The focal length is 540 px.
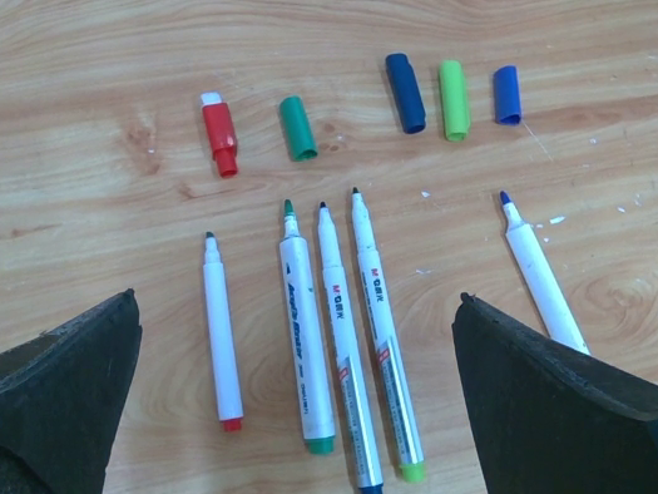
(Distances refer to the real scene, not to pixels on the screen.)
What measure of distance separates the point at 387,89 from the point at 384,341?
0.13 meters

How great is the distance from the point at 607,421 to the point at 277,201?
196mm

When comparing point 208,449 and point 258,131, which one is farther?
point 258,131

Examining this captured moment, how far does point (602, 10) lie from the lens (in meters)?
0.33

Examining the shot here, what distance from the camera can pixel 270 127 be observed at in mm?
268

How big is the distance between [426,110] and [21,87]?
20.1cm

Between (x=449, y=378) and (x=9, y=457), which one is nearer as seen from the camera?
(x=9, y=457)

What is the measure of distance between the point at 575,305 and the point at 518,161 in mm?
79

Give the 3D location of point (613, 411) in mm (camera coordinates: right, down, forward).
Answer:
(40, 23, 78)

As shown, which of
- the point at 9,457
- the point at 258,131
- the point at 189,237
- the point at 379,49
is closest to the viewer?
the point at 9,457

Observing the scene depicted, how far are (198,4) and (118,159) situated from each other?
0.10 metres

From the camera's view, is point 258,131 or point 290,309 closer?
point 290,309

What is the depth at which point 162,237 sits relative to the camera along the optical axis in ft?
0.80

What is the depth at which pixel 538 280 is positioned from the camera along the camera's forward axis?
0.26 m

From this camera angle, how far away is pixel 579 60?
0.31 m

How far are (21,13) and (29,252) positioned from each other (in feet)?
0.41

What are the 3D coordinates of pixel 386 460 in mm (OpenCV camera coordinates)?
(24, 91, 233)

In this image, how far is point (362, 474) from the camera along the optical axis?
0.22m

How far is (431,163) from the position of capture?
27.8 cm

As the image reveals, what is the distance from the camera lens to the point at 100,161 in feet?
0.81

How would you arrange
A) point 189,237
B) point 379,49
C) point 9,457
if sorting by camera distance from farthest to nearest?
point 379,49
point 189,237
point 9,457

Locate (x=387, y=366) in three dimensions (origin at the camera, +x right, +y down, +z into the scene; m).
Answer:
(0.025, 0.052, 0.236)

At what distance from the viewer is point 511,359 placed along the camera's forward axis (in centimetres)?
11.1
